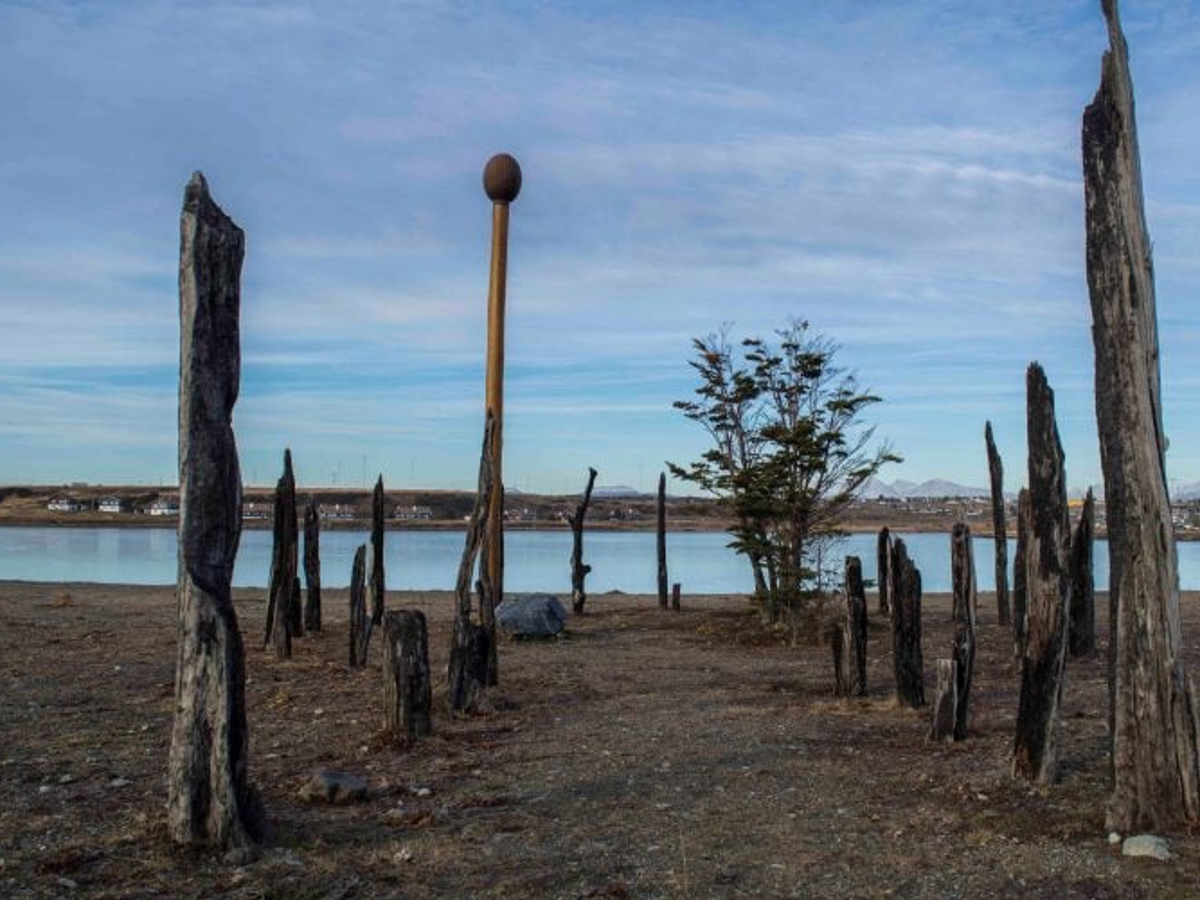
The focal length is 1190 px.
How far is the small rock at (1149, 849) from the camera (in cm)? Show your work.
Edge pixels: (1120, 847), (1172, 852)
Physical size ≈ 28.0 cm
Size in pixels = √((1172 − 1120)² + (852 − 847)²) = 52 px
Distance = focal length × physical size / size in pixels = 1190 × 28.0 / 52 = 640.8 cm
